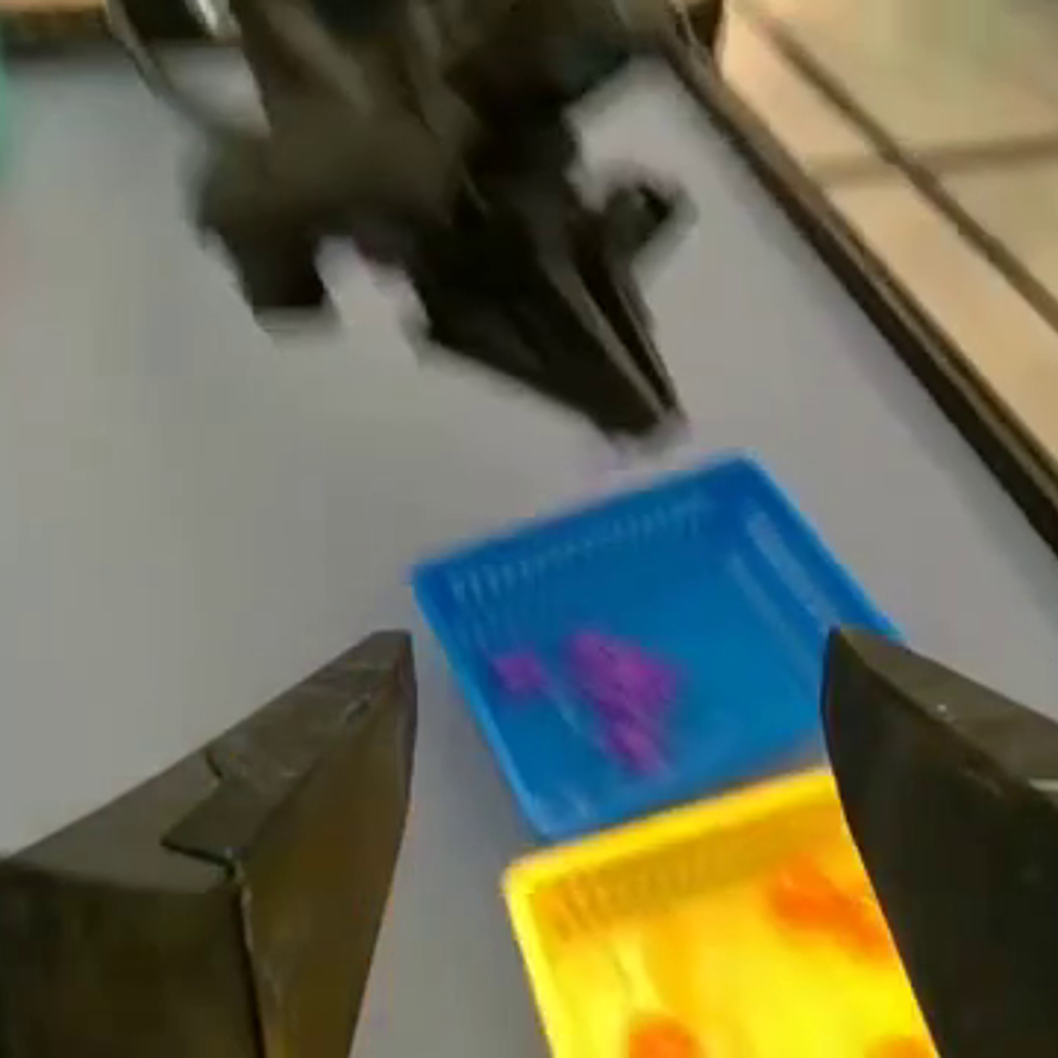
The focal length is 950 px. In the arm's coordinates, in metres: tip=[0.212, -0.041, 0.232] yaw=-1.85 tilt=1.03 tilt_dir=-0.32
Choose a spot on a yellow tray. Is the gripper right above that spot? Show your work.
Yellow tray: at (689, 965)
Going straight down, the gripper lands at: (501, 1054)
Offset right in the image ≈ 0.063 m
Offset up in the image ≈ 0.027 m
Image right, in the arm's axes = (cos(yaw), sin(yaw)) = (cos(-1.85), sin(-1.85)) = (-0.276, -0.961)
Image up, in the arm's axes = (-sin(yaw), cos(yaw)) = (0.961, -0.276)
Move = offset right × image right + offset up × image up = 0.063 × (-0.276, -0.961) + 0.027 × (0.961, -0.276) = (0.009, -0.068) m
Goal = tip + move = (0.212, -0.041) + (0.009, -0.068) = (0.221, -0.109) m
Length of the move = √(0.009² + (-0.068)²) = 0.069 m
Lined up (within 0.02 m)? 0.069 ≥ 0.02, so no
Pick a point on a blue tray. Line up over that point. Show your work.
Blue tray: at (689, 568)
Going straight down, the gripper lands at: (501, 1054)
Offset right in the image ≈ 0.078 m
Offset up in the image ≈ 0.189 m
Image right, in the arm's axes = (cos(yaw), sin(yaw)) = (cos(-1.85), sin(-1.85)) = (-0.276, -0.961)
Image up, in the arm's axes = (-sin(yaw), cos(yaw)) = (0.961, -0.276)
Move = offset right × image right + offset up × image up = 0.078 × (-0.276, -0.961) + 0.189 × (0.961, -0.276) = (0.160, -0.127) m
Goal = tip + move = (0.212, -0.041) + (0.160, -0.127) = (0.372, -0.168) m
Length of the move = √(0.160² + (-0.127)²) = 0.204 m
Lined up before moving (within 0.02 m)? 0.204 ≥ 0.02, so no
